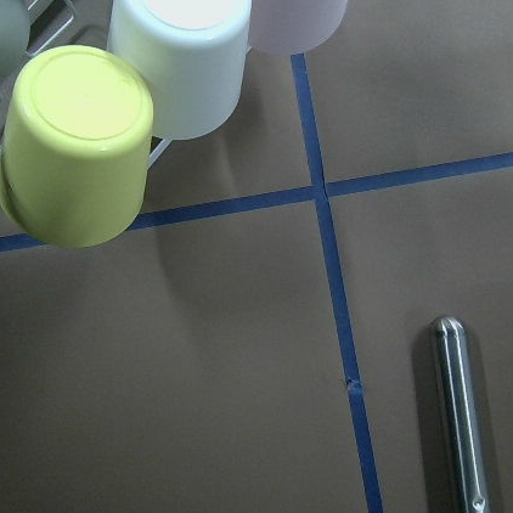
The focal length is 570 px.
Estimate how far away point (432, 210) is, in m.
0.39
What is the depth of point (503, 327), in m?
0.39
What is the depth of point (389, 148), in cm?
39.1
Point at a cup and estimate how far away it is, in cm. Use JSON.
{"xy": [75, 147], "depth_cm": 23.0}
